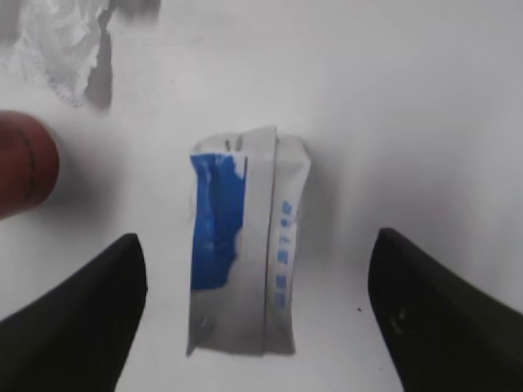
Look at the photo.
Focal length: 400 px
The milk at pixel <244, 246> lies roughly 0.7 centimeters from the fingertips.
